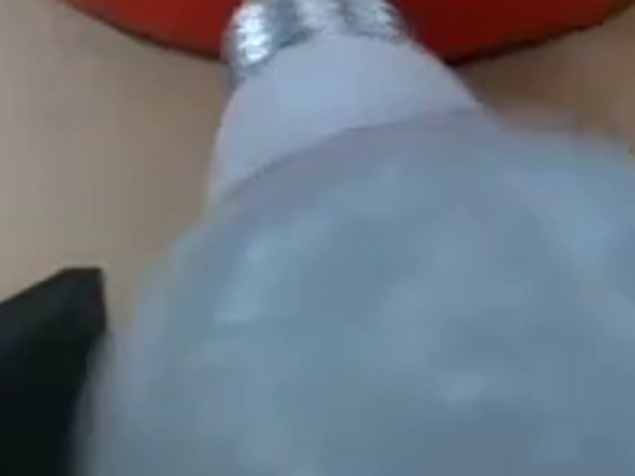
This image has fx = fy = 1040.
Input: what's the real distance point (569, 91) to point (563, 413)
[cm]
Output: 8.4 cm.
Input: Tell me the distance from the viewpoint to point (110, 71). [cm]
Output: 15.5 cm.
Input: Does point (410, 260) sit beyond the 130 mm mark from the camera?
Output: No.
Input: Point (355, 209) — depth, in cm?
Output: 8.0 cm.
